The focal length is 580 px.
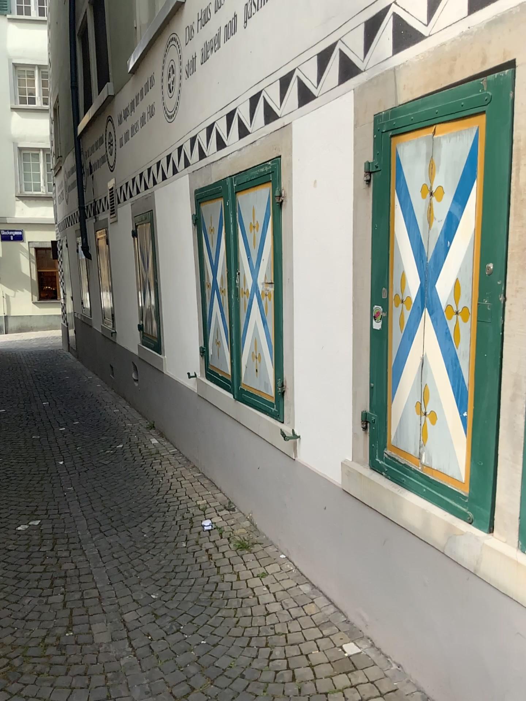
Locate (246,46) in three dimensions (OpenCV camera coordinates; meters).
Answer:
(-0.09, -1.80, 3.55)

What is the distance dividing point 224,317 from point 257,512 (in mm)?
1374

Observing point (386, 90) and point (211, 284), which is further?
point (211, 284)

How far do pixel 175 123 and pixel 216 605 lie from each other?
382 cm

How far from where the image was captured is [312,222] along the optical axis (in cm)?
295

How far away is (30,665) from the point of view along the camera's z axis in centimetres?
255

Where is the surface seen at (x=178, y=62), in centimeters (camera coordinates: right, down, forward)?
(-71, -237, 493)

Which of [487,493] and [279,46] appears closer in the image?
[487,493]

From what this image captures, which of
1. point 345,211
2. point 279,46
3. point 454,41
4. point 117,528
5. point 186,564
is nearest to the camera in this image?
point 454,41

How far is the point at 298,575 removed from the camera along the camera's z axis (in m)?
3.24

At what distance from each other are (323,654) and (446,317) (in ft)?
5.14

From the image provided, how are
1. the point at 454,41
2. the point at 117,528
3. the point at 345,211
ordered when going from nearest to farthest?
the point at 454,41
the point at 345,211
the point at 117,528

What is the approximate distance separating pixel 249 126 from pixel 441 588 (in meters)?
2.73

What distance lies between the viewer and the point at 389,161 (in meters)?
2.35

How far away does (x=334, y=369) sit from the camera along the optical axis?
289 centimetres

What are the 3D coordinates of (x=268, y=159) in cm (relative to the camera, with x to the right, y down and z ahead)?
(4, -106, 336)

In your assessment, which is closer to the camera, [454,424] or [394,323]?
[454,424]

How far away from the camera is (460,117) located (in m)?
1.95

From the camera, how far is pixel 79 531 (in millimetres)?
3900

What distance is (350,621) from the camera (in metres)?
2.79

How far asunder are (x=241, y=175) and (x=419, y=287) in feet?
6.18

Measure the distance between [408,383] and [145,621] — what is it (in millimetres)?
1772

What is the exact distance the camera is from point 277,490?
363 cm
